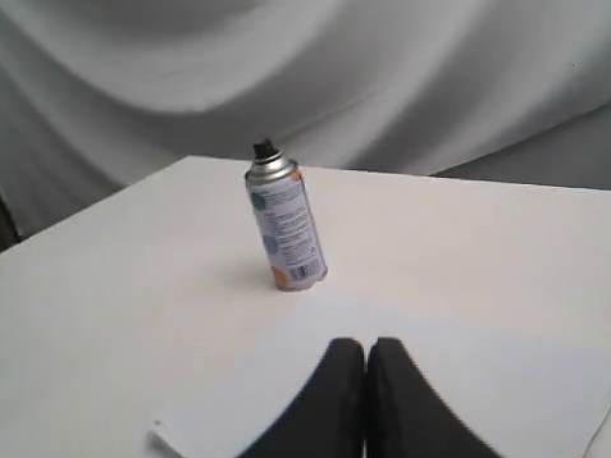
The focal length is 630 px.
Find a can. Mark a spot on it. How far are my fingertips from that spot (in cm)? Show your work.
Where the fingertips would meet: at (364, 417), depth ≈ 12.0 cm
Can: at (273, 179), depth ≈ 63.2 cm
Forward = object depth - fingertip depth = 63.2 - 12.0 = 51.2 cm
Right of the fingertips ≈ -8.5 cm
Down from the fingertips ≈ -9.4 cm
Total distance = sqrt(forward^2 + right^2 + down^2) = sqrt(51.2^2 + (-8.5)^2 + (-9.4)^2) = 52.7 cm
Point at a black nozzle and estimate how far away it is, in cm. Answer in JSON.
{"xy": [264, 150], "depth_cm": 64.0}
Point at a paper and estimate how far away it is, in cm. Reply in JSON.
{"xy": [534, 397], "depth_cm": 45.8}
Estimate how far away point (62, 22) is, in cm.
154.9
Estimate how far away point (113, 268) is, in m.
0.844
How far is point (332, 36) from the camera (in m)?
1.130
